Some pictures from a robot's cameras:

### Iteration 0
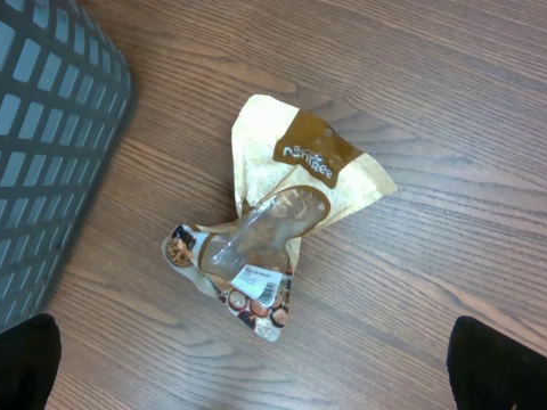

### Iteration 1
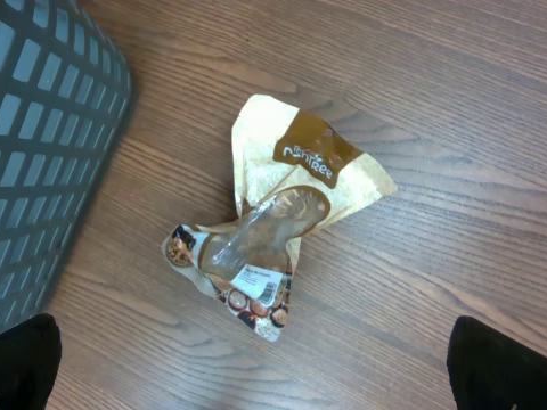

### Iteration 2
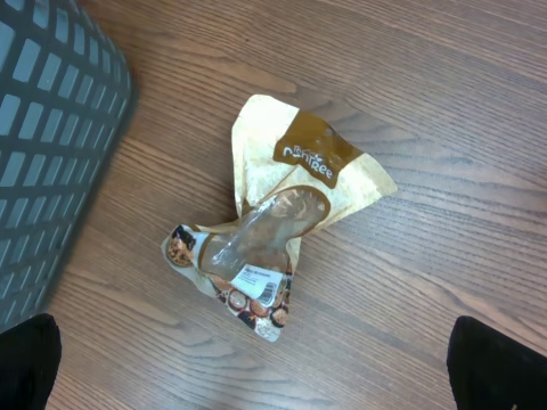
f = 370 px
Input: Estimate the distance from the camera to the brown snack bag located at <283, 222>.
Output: 33.5 cm
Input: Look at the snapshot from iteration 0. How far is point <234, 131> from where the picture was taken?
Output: 32.0 cm
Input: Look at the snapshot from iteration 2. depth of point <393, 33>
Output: 37.7 cm
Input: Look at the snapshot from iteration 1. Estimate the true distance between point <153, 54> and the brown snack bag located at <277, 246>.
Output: 25.4 cm
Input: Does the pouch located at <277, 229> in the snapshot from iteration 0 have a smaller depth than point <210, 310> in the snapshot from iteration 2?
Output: yes
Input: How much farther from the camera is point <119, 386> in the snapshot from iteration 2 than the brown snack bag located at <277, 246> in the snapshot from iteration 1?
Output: 7.3 cm
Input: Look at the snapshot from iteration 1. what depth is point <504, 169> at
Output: 37.0 cm
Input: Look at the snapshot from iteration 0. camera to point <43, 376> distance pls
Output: 8.5 cm
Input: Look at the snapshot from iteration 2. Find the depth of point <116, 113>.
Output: 36.5 cm
